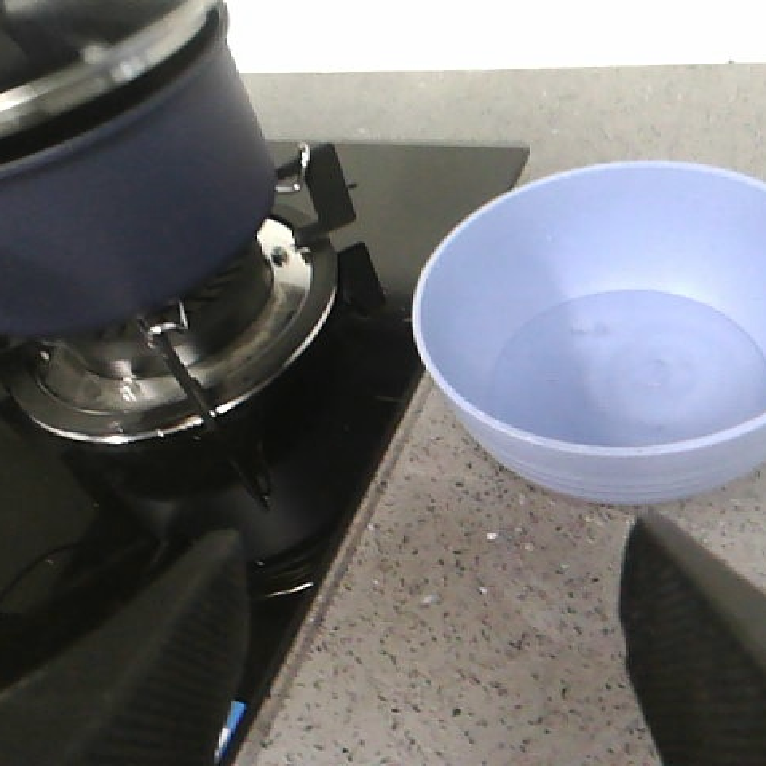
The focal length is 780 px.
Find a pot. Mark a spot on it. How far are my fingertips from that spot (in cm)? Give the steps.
Where the fingertips would meet: pixel (441, 578), depth ≈ 11.7 cm
Pot: pixel (77, 222), depth ≈ 28.4 cm
Forward = object depth − fingertip depth = 28.4 − 11.7 = 16.7 cm
Right of the fingertips ≈ -13.0 cm
Down from the fingertips ≈ -8.4 cm
Straight-line distance = √(forward² + right² + down²) = √(16.7² + (-13.0)² + (-8.4)²) = 22.8 cm
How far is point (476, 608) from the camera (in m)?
0.28
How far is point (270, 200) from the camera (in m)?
0.36
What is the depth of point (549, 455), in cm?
23.4
